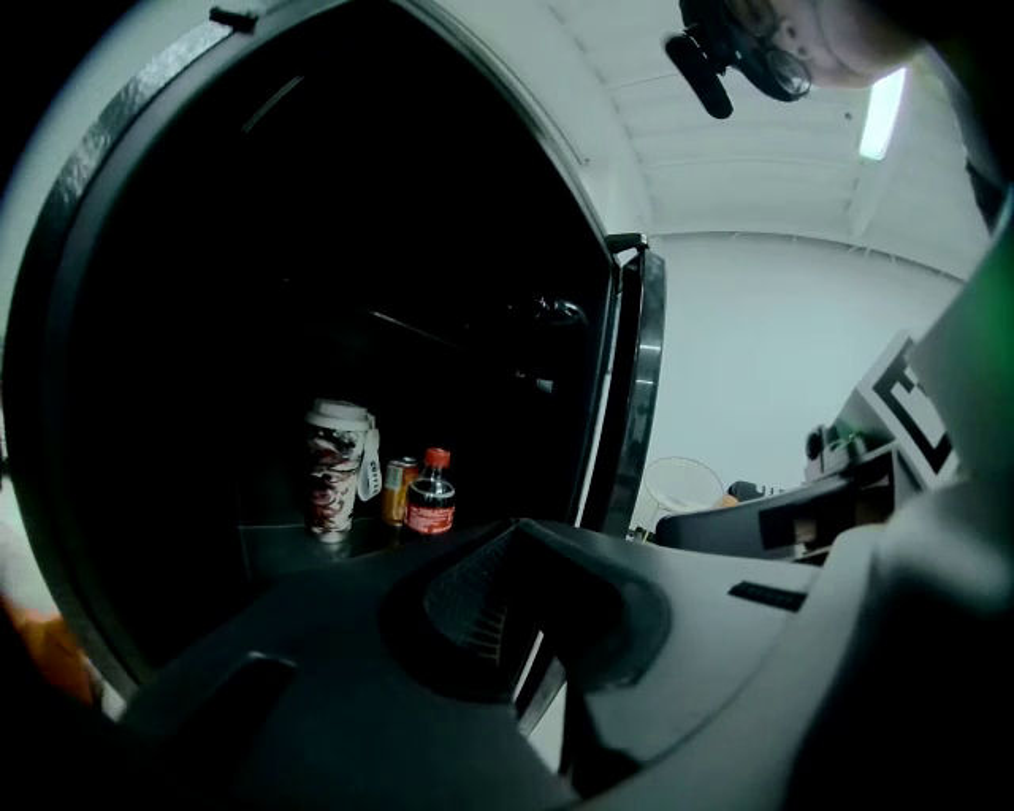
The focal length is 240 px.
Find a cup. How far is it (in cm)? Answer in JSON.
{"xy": [333, 471], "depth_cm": 25.0}
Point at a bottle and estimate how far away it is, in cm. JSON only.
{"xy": [430, 493], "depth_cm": 25.2}
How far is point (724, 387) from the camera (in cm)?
140.8
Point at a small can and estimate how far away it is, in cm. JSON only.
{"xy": [396, 490], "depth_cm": 34.3}
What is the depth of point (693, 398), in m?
1.542
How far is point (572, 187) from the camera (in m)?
0.158
